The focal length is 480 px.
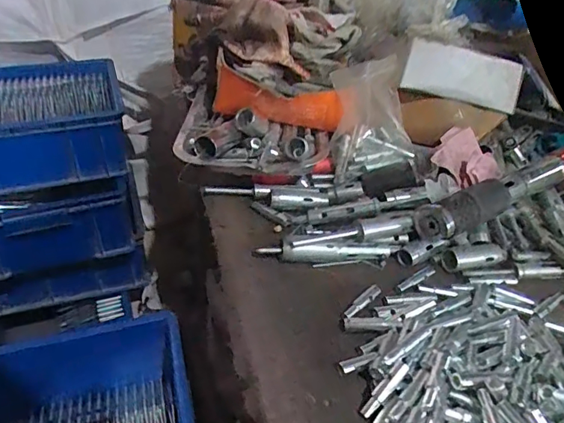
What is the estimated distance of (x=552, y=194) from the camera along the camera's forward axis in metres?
0.592

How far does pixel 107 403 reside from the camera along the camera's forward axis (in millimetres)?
678

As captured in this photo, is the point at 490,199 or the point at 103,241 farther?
the point at 103,241

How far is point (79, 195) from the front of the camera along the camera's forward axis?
81.2 cm

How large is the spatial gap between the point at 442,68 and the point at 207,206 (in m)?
0.327

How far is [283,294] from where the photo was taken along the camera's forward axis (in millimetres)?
464

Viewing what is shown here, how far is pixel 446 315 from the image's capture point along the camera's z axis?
0.436m

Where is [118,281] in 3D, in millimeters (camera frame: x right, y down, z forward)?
(-343, 147, 1013)

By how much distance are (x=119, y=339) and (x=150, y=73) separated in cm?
58.4

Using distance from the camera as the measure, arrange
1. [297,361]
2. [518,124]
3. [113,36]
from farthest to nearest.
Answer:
[113,36] → [518,124] → [297,361]

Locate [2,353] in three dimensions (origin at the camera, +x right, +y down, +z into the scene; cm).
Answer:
(-36.2, 18.4, 62.3)

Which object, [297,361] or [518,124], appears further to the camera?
[518,124]

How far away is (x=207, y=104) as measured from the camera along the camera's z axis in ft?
2.075

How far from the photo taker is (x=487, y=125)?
0.613m

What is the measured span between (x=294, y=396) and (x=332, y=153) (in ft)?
0.999

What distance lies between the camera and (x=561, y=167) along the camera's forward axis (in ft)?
1.869

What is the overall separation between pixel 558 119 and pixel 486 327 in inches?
14.59

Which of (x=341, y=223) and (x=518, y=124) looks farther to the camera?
(x=518, y=124)

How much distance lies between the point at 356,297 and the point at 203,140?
0.791ft

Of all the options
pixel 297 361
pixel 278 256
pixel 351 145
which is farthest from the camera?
pixel 351 145

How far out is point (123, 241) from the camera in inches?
35.46

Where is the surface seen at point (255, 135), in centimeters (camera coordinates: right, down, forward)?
(-3.0, -8.8, 56.0)

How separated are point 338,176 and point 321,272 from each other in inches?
5.77
